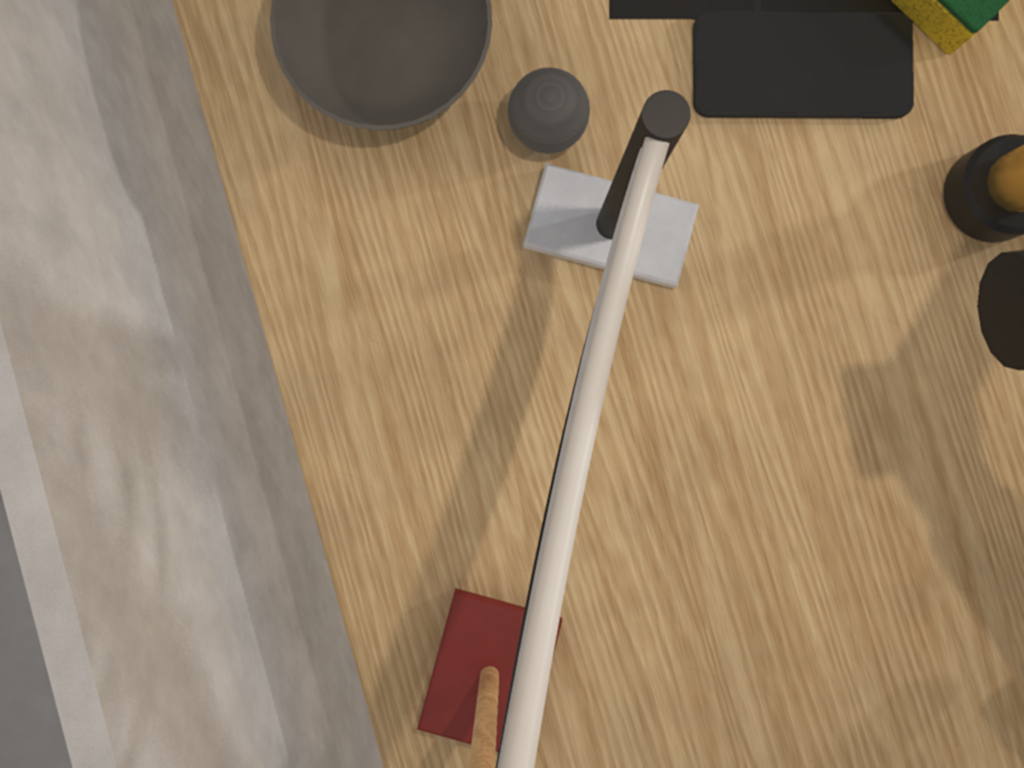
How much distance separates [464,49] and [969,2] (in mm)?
345

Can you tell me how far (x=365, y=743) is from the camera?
2.755ft

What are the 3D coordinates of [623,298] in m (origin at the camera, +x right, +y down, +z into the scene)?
(0.051, -0.039, 0.396)

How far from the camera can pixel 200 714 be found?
50.6cm

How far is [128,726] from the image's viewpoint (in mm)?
425

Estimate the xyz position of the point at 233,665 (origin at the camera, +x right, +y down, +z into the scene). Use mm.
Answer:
(-185, 187, 575)

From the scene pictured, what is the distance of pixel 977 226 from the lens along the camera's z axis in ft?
1.97

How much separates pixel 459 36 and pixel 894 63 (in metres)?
0.31

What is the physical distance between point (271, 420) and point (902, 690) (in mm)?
583

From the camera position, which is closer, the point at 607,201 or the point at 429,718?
the point at 607,201

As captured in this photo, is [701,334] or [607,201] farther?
[701,334]

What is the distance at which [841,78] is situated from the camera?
2.030ft

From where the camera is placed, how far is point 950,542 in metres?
0.61

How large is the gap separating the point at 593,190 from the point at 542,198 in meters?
0.04

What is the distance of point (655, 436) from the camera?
61.6 centimetres

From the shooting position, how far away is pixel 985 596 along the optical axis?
61.0 cm

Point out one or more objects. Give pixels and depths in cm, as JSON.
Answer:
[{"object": "ball", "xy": [548, 110], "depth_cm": 57.1}, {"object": "bowl", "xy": [381, 56], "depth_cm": 62.4}]
